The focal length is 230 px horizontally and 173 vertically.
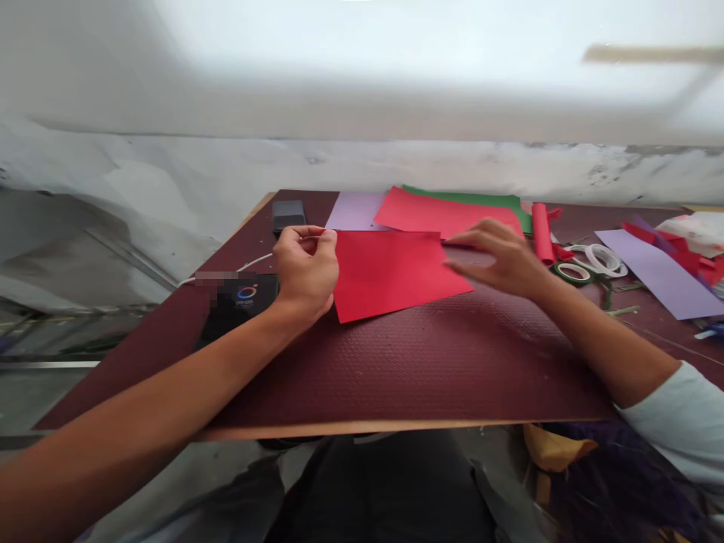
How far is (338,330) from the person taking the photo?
0.301m

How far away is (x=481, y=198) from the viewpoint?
1.749ft

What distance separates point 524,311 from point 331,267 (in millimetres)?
282

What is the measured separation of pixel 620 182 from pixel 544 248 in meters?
0.520

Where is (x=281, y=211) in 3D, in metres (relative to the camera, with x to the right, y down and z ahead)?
(-0.144, -0.145, 0.450)

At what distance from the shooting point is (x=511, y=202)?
535 mm

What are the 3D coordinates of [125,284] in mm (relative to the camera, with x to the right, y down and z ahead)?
(-975, 70, 1119)

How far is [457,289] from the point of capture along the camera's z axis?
33.9cm

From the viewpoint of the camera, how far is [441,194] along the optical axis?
1.783ft

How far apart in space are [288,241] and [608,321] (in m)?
0.350

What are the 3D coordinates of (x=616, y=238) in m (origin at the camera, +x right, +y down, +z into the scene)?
(0.540, -0.094, 0.427)

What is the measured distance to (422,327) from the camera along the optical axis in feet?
0.973

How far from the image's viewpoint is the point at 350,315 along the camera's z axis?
288mm

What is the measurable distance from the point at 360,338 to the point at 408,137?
559mm

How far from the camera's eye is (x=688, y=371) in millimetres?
174

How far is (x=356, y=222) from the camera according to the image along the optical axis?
0.491 meters
